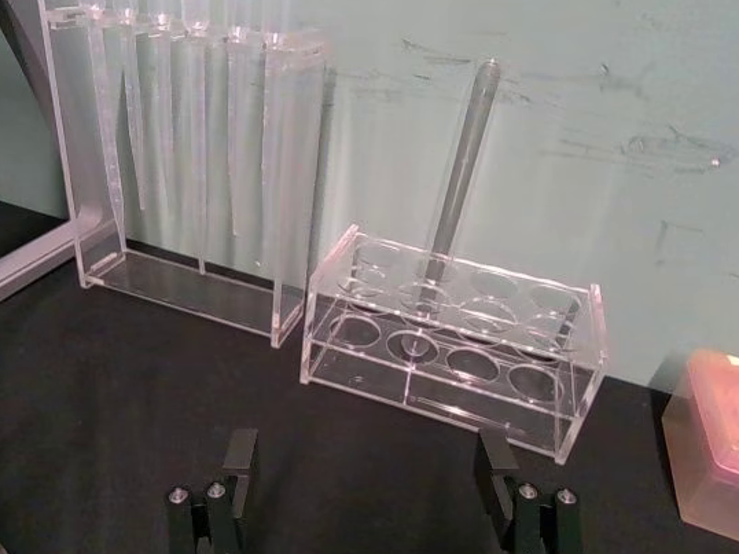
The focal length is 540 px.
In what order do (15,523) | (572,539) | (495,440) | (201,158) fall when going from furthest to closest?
(201,158)
(15,523)
(495,440)
(572,539)

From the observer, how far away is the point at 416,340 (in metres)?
0.35

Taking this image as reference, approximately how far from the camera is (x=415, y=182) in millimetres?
343

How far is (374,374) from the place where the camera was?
1.074 ft

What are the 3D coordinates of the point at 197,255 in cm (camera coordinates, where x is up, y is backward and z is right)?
(1.7, -41.8, -13.5)

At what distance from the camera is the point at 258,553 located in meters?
0.23

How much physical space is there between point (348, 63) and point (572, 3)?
12.4cm

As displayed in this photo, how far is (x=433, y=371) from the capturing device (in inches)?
13.02

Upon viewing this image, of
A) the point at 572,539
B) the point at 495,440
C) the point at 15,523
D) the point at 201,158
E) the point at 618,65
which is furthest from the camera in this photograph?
the point at 201,158

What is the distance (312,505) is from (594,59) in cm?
26.3

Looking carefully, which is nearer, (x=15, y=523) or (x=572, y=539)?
(x=572, y=539)

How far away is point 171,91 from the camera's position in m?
0.34

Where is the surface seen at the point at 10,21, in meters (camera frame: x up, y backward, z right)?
(0.152, -0.308, -0.214)

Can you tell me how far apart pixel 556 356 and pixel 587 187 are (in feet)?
0.33

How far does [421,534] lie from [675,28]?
0.27m

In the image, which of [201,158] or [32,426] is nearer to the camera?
[32,426]

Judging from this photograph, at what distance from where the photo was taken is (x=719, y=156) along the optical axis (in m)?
0.29

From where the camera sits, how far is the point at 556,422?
31.2 centimetres

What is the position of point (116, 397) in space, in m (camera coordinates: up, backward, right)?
(-0.066, -0.287, -0.138)

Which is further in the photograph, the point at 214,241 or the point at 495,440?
the point at 214,241

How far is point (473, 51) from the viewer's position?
29.7 cm

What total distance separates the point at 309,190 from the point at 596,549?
25.0 centimetres
